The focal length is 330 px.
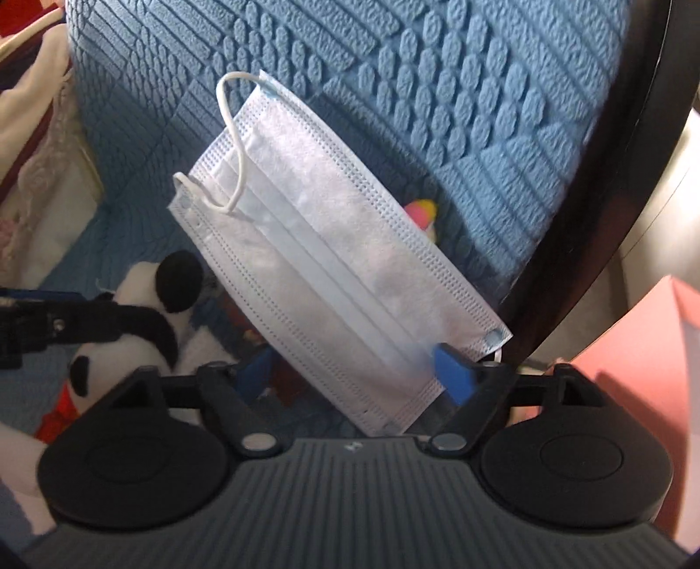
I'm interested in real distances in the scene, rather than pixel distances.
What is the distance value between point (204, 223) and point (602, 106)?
18.4 cm

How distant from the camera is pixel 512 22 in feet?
0.24

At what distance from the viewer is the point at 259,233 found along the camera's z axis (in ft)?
0.49

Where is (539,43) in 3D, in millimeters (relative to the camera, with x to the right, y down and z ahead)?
(60, -75, 74)

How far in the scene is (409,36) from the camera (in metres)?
0.10

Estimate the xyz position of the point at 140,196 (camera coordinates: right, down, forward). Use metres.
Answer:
(-0.180, -0.064, 0.223)

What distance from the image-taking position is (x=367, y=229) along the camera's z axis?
0.450 feet

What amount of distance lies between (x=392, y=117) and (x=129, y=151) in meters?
0.21

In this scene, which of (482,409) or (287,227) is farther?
(287,227)

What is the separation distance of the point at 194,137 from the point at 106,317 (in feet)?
0.39

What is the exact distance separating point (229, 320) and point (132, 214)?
161mm

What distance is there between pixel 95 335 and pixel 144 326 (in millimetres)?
28

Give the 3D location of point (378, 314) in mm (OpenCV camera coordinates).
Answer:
(10, 19, 143)

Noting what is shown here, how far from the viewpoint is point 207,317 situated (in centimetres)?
17.5

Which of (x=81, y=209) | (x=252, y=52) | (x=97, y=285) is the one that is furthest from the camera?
(x=81, y=209)

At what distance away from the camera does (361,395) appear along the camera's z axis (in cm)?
15.1

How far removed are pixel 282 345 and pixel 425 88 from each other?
130mm

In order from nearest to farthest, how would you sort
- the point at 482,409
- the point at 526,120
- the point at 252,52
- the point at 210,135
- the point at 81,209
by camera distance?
1. the point at 482,409
2. the point at 526,120
3. the point at 252,52
4. the point at 210,135
5. the point at 81,209

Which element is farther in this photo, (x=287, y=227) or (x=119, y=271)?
(x=119, y=271)

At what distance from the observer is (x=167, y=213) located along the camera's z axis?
0.22 m

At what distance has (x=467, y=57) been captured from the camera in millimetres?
91

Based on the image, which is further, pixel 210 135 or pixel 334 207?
pixel 210 135

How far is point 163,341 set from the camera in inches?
5.68
